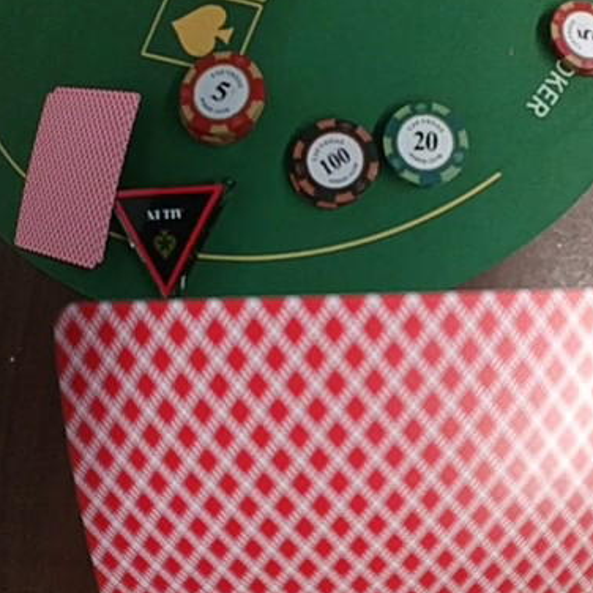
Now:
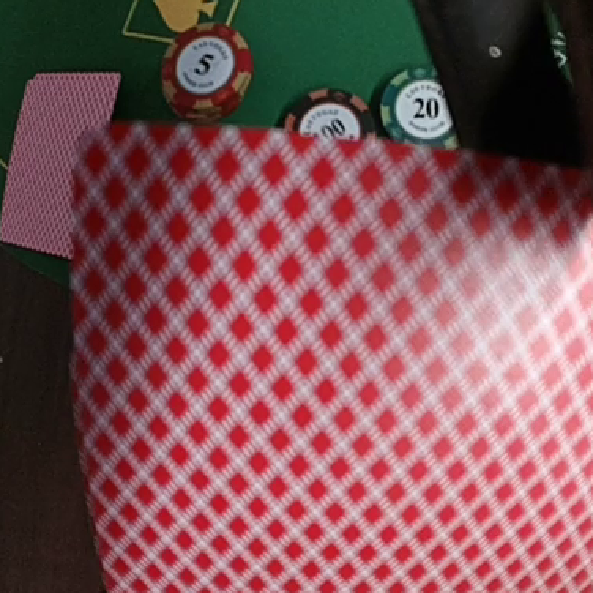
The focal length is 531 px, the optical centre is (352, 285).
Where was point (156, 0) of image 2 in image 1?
[175, 24]
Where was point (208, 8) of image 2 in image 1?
[225, 35]
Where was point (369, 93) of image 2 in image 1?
[374, 125]
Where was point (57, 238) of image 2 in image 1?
[73, 247]
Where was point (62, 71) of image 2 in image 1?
[82, 87]
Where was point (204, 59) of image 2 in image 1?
[221, 86]
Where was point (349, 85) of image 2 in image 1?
[355, 117]
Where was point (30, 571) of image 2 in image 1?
[31, 563]
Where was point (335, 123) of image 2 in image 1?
[340, 152]
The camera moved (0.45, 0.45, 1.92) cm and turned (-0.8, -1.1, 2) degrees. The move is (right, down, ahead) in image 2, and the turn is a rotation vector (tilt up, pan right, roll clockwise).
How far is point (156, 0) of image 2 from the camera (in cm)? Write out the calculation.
Match in image 1: (175, 24)
Lens distortion: too large to triangulate
Depth by eye ≈ 22.9 cm
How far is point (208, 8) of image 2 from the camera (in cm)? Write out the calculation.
Match in image 1: (225, 35)
Lens distortion: too large to triangulate
Depth by eye ≈ 22.9 cm
